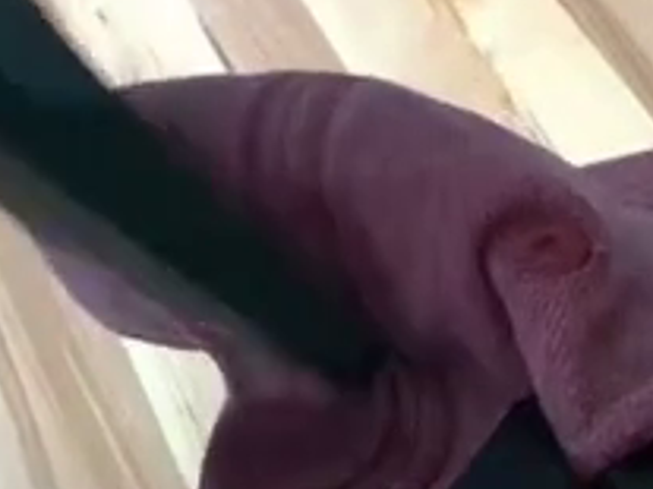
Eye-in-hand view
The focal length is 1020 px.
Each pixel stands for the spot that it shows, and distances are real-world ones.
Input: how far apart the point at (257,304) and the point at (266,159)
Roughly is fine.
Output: 0.02 m
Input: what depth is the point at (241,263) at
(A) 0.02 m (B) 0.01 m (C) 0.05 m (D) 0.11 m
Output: D
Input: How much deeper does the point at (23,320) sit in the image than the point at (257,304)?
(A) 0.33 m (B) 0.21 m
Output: A
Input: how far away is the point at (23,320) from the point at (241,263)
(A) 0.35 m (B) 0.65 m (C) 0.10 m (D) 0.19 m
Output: A
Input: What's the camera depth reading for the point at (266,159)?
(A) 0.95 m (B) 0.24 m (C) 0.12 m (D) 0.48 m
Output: C
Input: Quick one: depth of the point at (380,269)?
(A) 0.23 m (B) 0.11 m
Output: B
